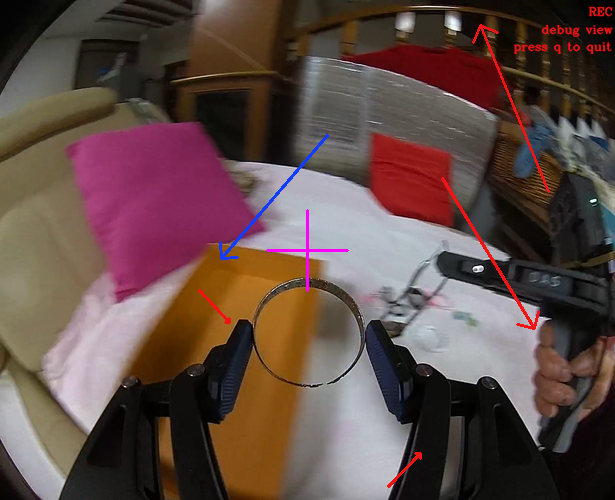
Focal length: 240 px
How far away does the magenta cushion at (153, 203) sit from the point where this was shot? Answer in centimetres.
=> About 35.3 centimetres from the camera.
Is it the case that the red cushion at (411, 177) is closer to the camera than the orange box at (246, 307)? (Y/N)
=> N
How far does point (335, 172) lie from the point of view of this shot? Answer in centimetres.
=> 110.8 centimetres, roughly.
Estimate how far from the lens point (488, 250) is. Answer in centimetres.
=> Maybe 70.3 centimetres.
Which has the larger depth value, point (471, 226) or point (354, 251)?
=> It's point (471, 226).
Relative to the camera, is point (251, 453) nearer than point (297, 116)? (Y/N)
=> Y
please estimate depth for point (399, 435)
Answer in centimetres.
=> I'd say 22.4 centimetres.
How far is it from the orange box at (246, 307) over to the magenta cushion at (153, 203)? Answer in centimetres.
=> ~25.4 centimetres
